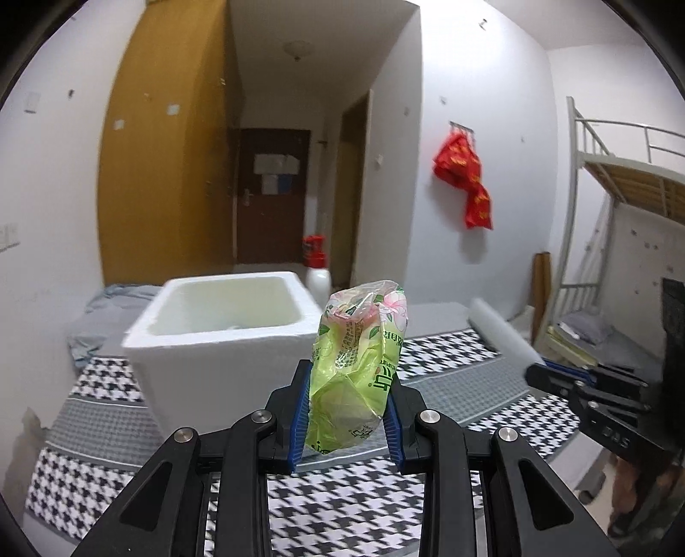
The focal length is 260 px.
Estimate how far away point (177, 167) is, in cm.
103.9
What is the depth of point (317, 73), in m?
2.23
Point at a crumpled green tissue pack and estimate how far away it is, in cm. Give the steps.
Position in the image: (358, 364)
Endpoints: (312, 357), (393, 376)
Size in the image = √((393 − 312)² + (376 − 357)²) = 83 px
True size ≈ 3.5 cm
Distance = focal length × true size / size in the image = 260 × 3.5 / 83 = 11.0 cm
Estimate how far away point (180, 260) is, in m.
1.22
